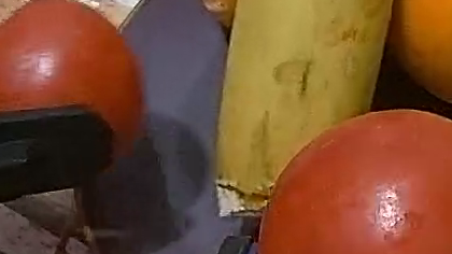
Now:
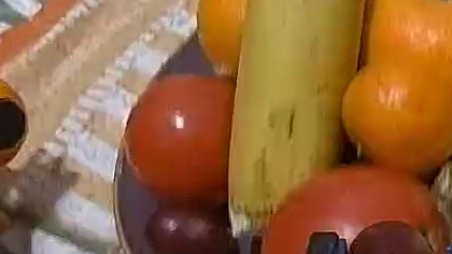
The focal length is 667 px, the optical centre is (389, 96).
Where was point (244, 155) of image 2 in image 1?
[240, 117]
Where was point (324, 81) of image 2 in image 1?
[351, 24]
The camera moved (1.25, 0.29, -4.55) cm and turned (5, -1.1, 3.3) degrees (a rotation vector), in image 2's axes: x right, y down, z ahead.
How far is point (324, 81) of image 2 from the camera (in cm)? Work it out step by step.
Same point in image 1: (351, 24)
Lens distortion: small
With the camera's turn undone = (351, 24) rotated by (-5, 1.1, -3.3) degrees = (362, 84)
Parallax in x = 362 − 324 = 38 px
Pixels from centre = 362 − 389 = -27 px
Depth = (focal length × move right − pixels from centre × move ahead) / parallax = (667 × 1.25 − (-27) × (-4.55)) / 38 = (833.75 − 122.85) / 38 = 710.9 / 38 = 18.7 cm
